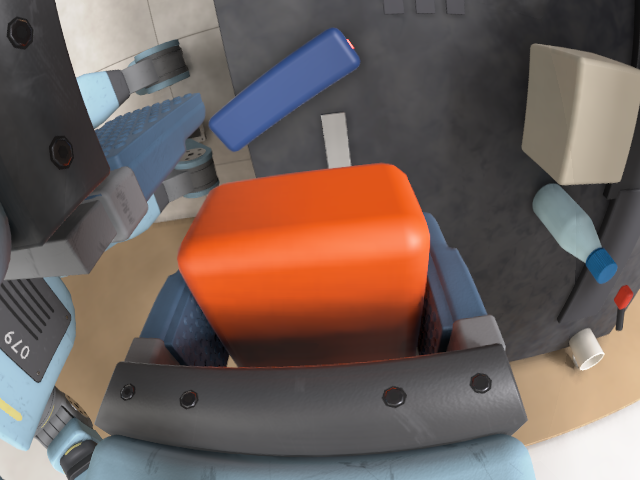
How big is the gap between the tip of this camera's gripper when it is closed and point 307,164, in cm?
29.1

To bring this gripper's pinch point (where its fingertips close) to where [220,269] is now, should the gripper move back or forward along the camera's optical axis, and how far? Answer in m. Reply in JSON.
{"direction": "back", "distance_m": 0.053}

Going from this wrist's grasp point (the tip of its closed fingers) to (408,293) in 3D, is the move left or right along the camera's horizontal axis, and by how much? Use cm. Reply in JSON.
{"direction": "right", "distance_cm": 2.5}

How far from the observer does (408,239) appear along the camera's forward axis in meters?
0.073

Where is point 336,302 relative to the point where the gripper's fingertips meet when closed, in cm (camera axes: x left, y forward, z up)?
(-0.7, -4.8, -0.8)

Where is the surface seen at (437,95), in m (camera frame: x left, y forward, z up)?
(-0.138, 0.340, 0.170)

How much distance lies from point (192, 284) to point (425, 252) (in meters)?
0.060

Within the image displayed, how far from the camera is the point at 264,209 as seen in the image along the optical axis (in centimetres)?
8.5

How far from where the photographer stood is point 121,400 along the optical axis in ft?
0.200

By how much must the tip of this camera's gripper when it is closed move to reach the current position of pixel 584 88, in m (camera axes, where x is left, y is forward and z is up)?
(-0.233, 0.065, 0.140)

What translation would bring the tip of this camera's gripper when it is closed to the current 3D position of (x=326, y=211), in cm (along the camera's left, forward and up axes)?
(-0.4, -5.1, 1.6)

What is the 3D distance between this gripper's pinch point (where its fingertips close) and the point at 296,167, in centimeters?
29.3

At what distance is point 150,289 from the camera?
3.948 feet

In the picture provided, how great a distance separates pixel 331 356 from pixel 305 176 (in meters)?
0.057

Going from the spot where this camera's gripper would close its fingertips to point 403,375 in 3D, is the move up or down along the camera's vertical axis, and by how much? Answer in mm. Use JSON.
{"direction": "down", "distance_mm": 19}

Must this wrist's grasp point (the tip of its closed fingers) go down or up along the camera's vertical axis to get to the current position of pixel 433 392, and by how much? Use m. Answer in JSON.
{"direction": "down", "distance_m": 0.021}

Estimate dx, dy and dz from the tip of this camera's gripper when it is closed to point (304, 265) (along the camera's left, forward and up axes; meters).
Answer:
(0.001, -0.055, 0.003)

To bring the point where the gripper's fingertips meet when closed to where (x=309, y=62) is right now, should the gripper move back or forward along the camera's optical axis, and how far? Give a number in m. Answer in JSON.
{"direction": "forward", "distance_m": 0.162}

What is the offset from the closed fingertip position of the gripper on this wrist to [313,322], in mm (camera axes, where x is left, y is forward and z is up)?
(0, -42, -14)

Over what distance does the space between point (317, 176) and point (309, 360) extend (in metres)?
0.059
